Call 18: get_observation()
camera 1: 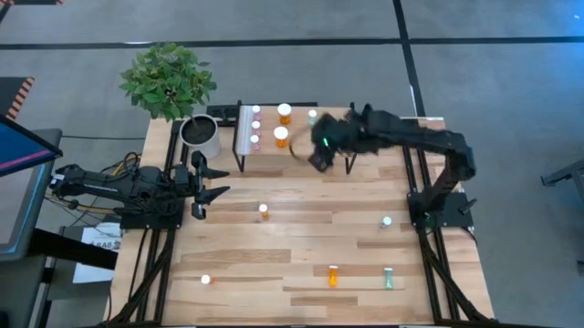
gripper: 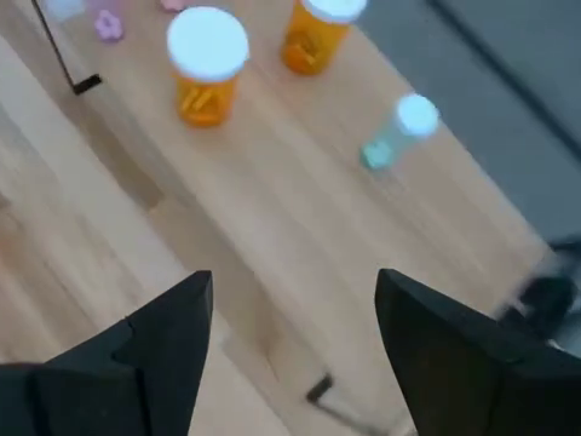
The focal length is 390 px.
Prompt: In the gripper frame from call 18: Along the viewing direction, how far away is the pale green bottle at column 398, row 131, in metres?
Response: ~0.248 m

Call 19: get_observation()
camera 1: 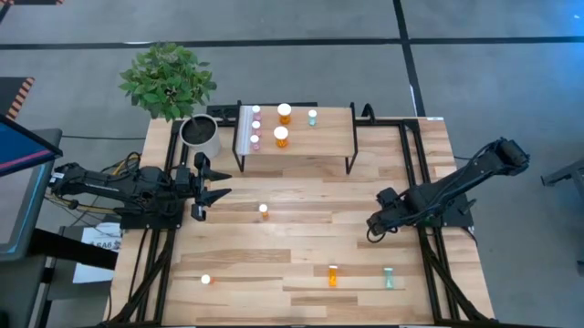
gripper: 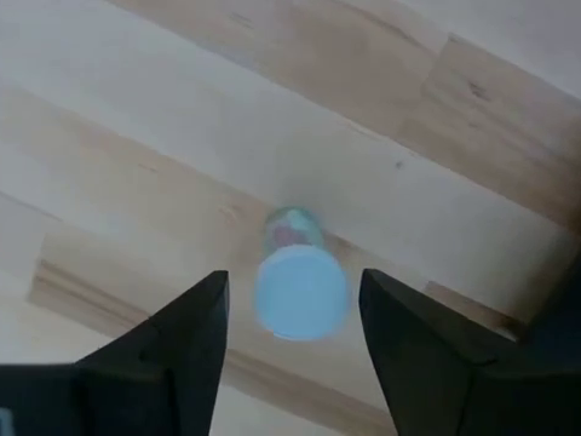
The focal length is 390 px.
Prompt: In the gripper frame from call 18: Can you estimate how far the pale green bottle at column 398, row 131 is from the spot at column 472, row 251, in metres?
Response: ~0.115 m

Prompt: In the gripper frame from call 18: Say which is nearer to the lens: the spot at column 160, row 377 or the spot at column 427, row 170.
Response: The spot at column 160, row 377

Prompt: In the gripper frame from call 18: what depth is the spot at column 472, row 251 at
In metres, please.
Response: ~0.300 m

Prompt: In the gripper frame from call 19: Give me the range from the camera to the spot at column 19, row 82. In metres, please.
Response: ~0.143 m

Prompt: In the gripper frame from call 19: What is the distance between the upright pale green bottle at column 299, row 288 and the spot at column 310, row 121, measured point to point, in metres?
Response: ~0.075 m

